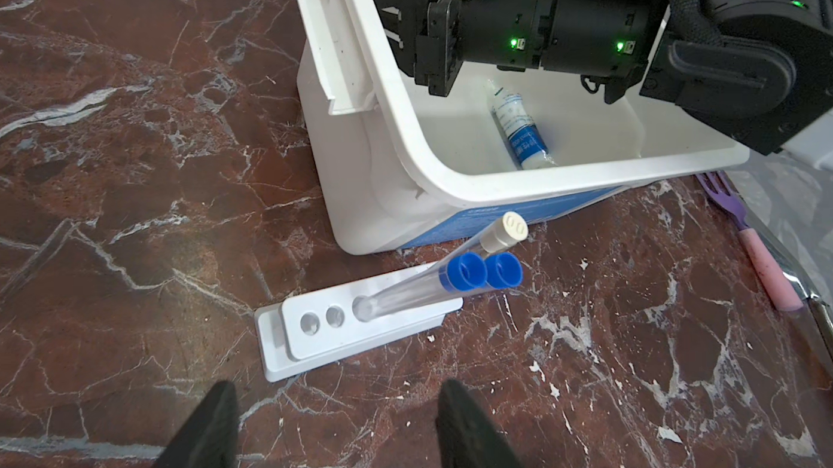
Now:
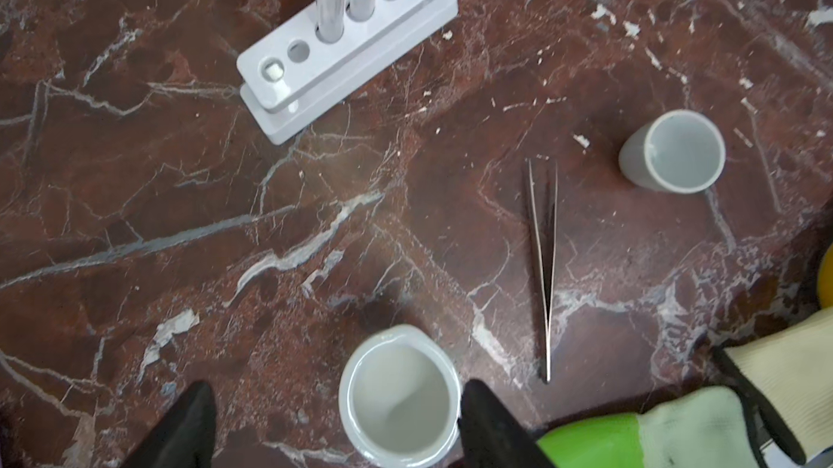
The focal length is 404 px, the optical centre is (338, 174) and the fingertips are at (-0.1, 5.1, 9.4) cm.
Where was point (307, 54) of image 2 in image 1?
[341, 323]
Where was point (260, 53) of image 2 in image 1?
[305, 305]
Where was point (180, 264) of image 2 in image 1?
out of view
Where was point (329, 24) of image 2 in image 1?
[367, 308]
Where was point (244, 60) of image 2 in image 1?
[291, 305]
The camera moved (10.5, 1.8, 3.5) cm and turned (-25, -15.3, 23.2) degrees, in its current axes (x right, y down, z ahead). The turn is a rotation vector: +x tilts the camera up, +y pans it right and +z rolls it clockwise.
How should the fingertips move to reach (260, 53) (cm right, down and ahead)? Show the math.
Match in image 1: (305, 305)
Lens distortion: small
Corrected for the turn = (305, 305) rotated by (25, 15.3, -23.2) degrees = (430, 109)
Disparity in x = 430 - 260 = 170 px
Pixels from centre = 430 - 338 = 92 px
Depth = (focal length × move right - pixels from centre × move ahead) / disparity = (404 × 10.5 - 92 × 3.5) / 170 = (4242 - 322) / 170 = 3920 / 170 = 23.1 cm
Right of the camera ≈ -4.5 cm
Down from the camera ≈ -6.5 cm
Offset = (right, down, depth) - fingertips = (-4.5, -6.5, 23.1) - (-0.1, 5.1, 9.4) = (-4.4, -11.6, 13.7) cm
Between the fingers? no
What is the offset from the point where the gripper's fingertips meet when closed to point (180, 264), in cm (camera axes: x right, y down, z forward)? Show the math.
Match in image 1: out of view, so can't triangulate
Depth ≈ 27.5 cm
Right of the camera ≈ -10.8 cm
Down from the camera ≈ 5.8 cm
Offset = (right, down, depth) - fingertips = (-10.8, 5.8, 27.5) - (-0.1, 5.1, 9.4) = (-10.7, 0.7, 18.1) cm
Between the fingers? no
